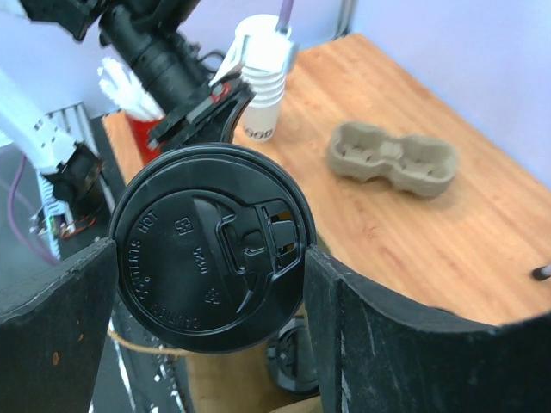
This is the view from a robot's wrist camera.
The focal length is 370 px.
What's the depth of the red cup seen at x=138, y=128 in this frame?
64.0 centimetres
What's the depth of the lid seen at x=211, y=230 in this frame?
14.3 centimetres
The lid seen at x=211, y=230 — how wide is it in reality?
7.7 centimetres
